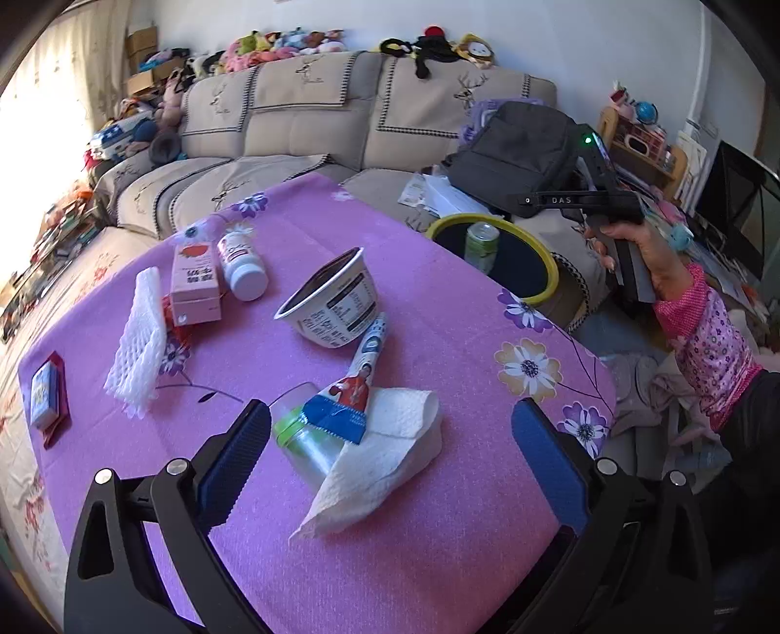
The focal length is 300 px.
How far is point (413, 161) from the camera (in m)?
1.13
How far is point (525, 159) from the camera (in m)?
0.73
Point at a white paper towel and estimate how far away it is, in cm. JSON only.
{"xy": [385, 463], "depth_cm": 16.4}
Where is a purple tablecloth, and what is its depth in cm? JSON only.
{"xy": [439, 561], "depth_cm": 16.3}
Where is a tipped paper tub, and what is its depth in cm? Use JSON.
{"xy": [332, 302], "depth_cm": 22.1}
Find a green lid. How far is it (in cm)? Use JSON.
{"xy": [288, 427], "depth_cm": 18.4}
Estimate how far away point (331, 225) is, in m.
0.41
